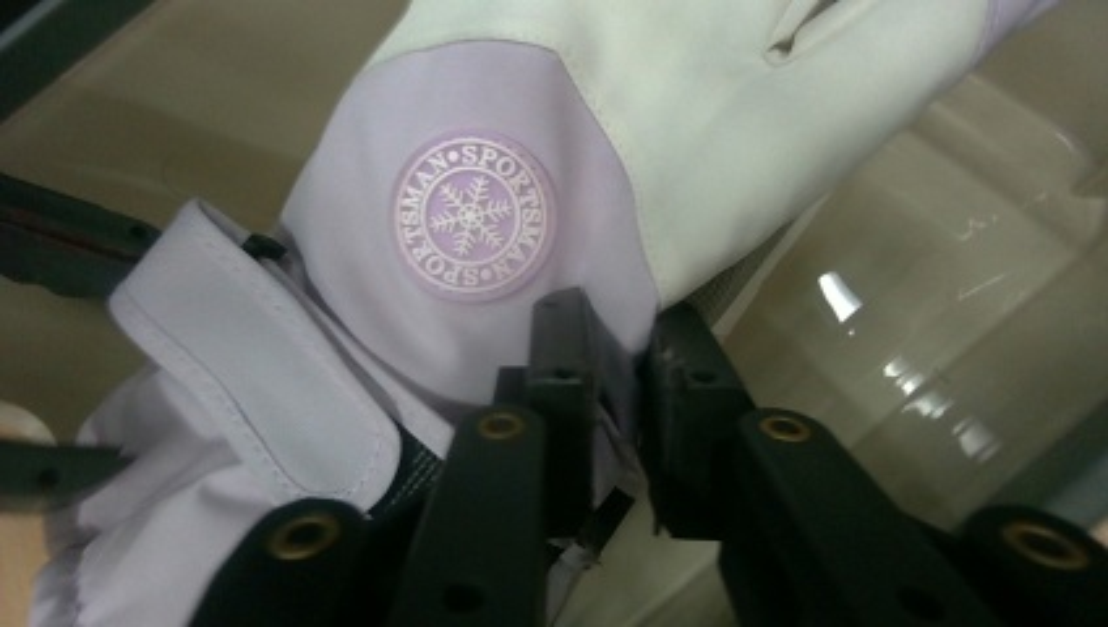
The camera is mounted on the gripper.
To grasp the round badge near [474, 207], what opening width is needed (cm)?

approximately 2.3 cm

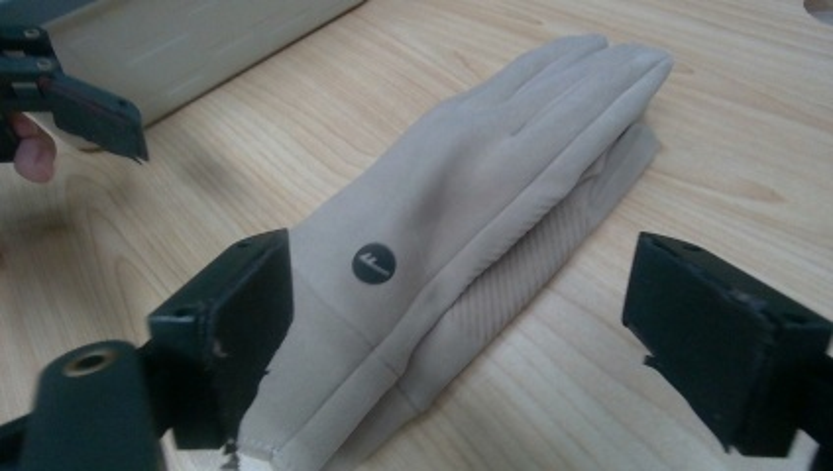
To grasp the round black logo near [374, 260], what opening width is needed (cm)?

approximately 1.4 cm

